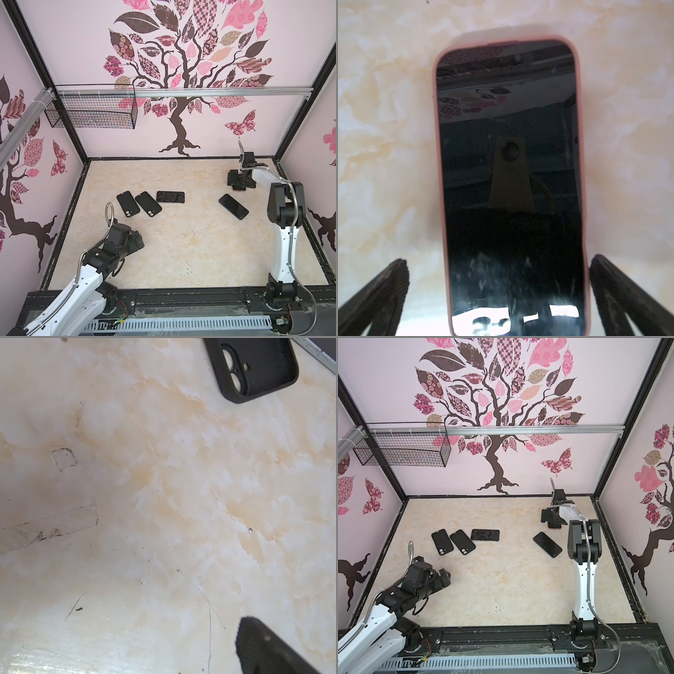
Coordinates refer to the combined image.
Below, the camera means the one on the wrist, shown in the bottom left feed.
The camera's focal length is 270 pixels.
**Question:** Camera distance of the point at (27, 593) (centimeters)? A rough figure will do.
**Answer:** Approximately 14 cm.

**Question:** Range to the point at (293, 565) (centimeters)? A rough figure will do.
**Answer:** Maybe 24 cm.

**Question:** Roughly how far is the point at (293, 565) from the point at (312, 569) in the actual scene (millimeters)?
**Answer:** Around 20 mm.

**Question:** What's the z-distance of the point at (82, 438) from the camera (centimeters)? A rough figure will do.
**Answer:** 15 cm from the camera.

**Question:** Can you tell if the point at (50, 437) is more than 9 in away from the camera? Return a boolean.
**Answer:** false

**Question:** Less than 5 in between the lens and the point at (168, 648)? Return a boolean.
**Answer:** false

